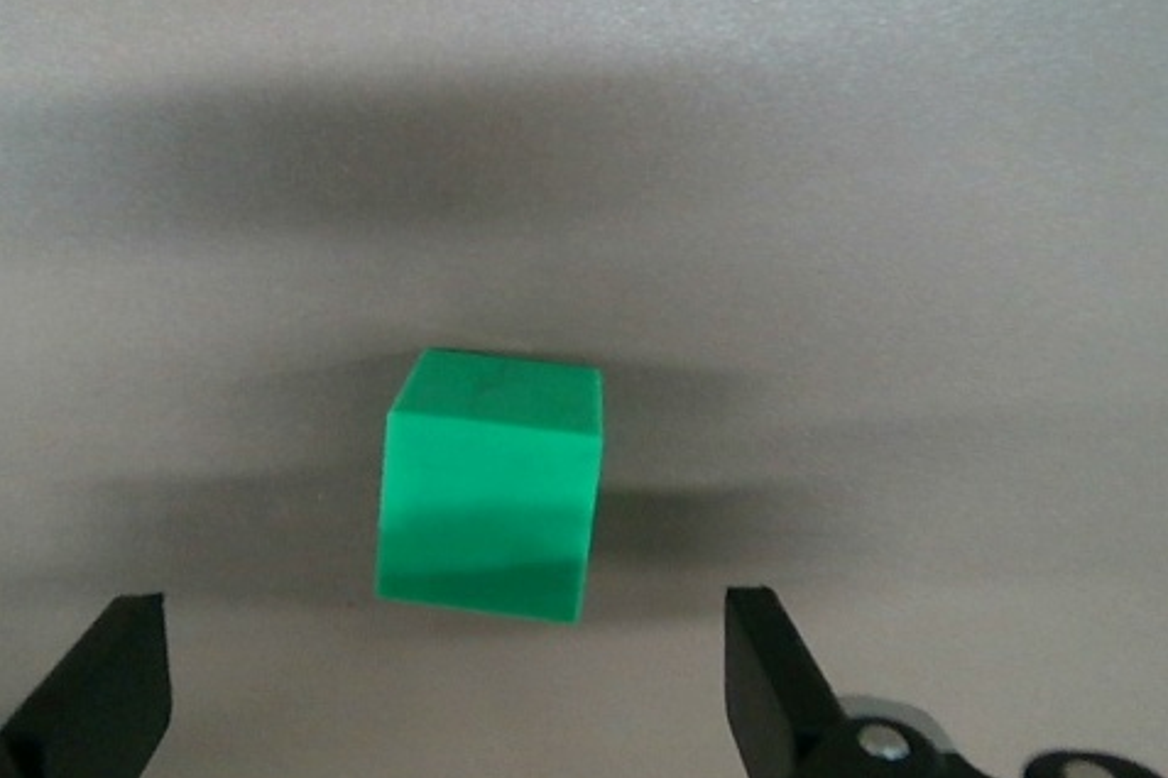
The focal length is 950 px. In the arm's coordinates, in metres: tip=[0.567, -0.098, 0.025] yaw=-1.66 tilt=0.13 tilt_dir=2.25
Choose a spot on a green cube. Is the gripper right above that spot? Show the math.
Green cube: at (490, 436)
Going straight down, the gripper lands at: (448, 607)
Offset right in the picture ≈ 0.009 m
Offset up in the picture ≈ 0.034 m
Picture right, in the arm's axes = (cos(yaw), sin(yaw)) = (cos(-1.66), sin(-1.66)) = (-0.089, -0.996)
Picture up, in the arm's axes = (-sin(yaw), cos(yaw)) = (0.996, -0.089)
Move = offset right × picture right + offset up × picture up = 0.009 × (-0.089, -0.996) + 0.034 × (0.996, -0.089) = (0.033, -0.012) m
Target = tip + move = (0.567, -0.098) + (0.033, -0.012) = (0.600, -0.110) m
Length of the move = √(0.033² + (-0.012)²) = 0.035 m
Lined up (within 0.02 m)? 0.035 ≥ 0.02, so no
